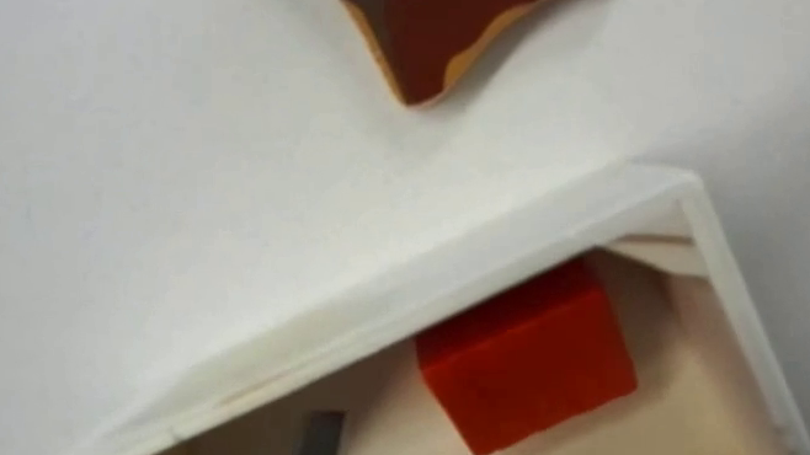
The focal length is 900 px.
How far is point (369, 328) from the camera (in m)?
0.15
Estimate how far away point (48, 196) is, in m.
0.21
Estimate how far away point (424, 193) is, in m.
0.21
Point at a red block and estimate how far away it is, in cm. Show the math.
Position in the image: (526, 362)
Endpoints: (437, 399), (615, 320)
Apparent size = √((615 - 437)² + (399 - 320)²) = 195 px
Physical size ≈ 3.9 cm
Depth = focal length · physical size / apparent size = 900 · 3.9 / 195 = 18.0 cm
